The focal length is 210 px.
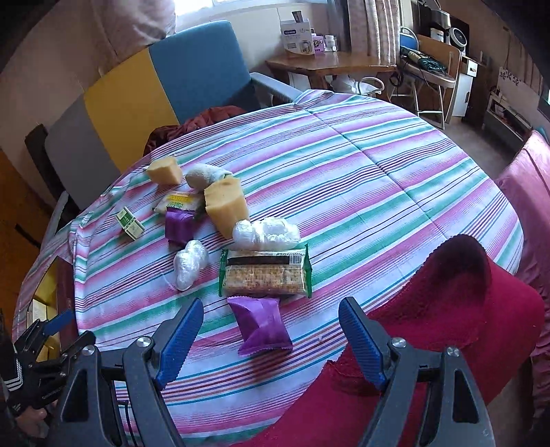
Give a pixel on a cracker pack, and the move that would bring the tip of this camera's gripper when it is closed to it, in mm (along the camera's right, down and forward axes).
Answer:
(265, 273), offset (-7, -1, 91)

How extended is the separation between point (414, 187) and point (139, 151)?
1046mm

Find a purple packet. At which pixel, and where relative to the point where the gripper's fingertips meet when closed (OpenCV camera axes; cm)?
[261,325], offset (-0.9, 4.0, 5.0)

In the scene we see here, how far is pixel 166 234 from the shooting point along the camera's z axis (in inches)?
11.28

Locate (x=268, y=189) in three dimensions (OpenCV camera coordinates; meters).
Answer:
(-0.002, -0.078, 0.322)

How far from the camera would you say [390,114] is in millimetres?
394

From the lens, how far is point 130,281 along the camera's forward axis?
28.0 cm

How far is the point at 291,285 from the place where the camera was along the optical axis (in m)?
0.210

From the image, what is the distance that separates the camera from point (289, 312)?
21.4cm

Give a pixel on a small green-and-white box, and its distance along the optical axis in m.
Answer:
(129, 223), 0.311 m

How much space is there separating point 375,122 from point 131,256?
566mm

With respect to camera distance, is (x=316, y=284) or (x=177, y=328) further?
(x=316, y=284)

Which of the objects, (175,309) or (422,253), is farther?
(175,309)

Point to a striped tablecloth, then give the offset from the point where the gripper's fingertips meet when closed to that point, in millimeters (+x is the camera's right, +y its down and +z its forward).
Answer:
[395, 178], offset (199, -135, 157)

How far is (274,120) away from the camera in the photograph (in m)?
0.442

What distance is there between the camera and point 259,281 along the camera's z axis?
0.219 m

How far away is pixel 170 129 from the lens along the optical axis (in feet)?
1.899

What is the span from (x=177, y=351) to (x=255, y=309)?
0.115 meters

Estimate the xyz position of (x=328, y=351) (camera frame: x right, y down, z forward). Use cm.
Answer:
(5.7, 11.0, 18.3)

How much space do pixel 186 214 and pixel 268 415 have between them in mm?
268

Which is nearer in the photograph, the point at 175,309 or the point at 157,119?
the point at 175,309
